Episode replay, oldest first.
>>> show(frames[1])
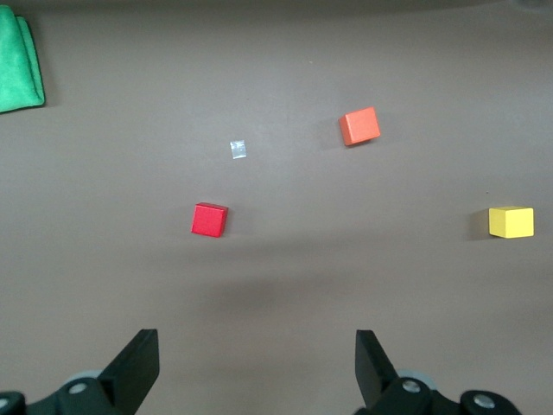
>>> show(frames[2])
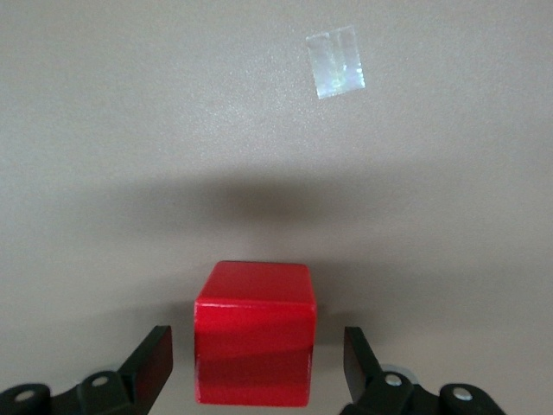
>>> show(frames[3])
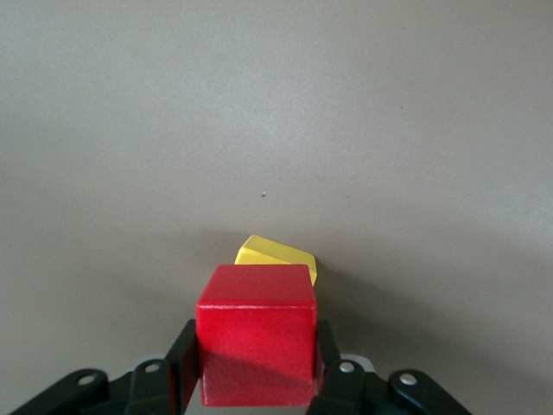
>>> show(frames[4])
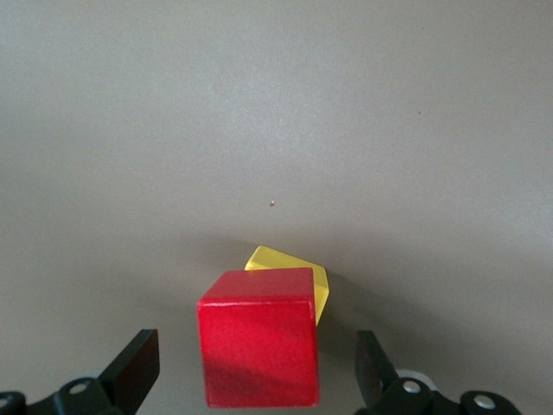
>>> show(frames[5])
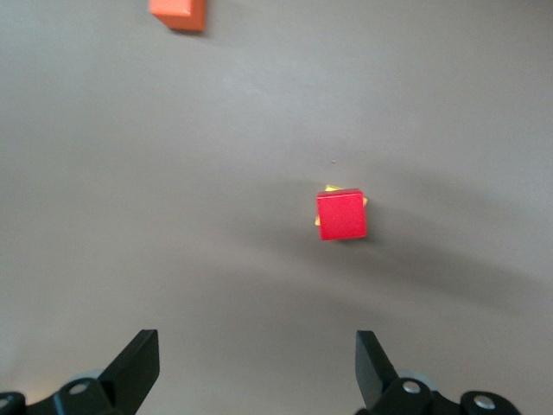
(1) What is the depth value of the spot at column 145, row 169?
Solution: approximately 47.7 centimeters
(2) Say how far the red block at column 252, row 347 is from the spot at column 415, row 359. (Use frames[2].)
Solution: approximately 11.0 centimeters
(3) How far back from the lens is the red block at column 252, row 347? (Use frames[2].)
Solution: approximately 13.5 centimeters
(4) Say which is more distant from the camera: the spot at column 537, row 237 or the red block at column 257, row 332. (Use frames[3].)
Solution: the spot at column 537, row 237
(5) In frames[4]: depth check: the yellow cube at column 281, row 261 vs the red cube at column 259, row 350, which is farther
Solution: the yellow cube
